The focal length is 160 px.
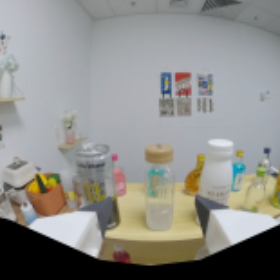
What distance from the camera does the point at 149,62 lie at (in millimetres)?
1855

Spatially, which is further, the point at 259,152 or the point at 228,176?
the point at 259,152

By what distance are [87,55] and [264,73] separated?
261.8cm

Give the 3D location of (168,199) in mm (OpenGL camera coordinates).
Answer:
(41, -90, -221)

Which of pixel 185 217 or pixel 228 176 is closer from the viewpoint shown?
pixel 228 176

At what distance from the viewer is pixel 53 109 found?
124.3cm

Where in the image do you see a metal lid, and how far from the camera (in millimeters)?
[95, 149], 221 millimeters

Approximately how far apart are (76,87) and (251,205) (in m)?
1.84

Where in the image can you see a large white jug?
[217, 170]

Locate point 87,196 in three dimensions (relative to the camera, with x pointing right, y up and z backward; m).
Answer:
(-0.079, -0.085, -0.218)

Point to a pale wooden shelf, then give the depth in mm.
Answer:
(158, 239), 214 mm

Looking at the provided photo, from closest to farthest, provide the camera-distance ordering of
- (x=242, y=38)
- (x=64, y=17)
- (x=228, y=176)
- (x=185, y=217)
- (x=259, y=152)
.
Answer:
(x=228, y=176) < (x=185, y=217) < (x=64, y=17) < (x=242, y=38) < (x=259, y=152)

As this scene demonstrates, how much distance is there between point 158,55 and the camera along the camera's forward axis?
5.970 feet

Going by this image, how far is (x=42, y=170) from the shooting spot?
1088 mm

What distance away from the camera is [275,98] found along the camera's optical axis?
1722 mm

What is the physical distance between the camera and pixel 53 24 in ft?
3.16

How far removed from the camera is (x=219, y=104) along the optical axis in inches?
73.51

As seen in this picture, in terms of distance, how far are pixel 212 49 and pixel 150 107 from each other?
117.8cm

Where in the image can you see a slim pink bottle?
(116, 176)

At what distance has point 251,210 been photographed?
205 millimetres

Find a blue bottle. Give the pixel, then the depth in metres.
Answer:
(239,168), 0.298 metres

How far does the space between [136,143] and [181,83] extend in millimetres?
983

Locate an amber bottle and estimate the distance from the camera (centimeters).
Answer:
(194, 177), 32.0 centimeters
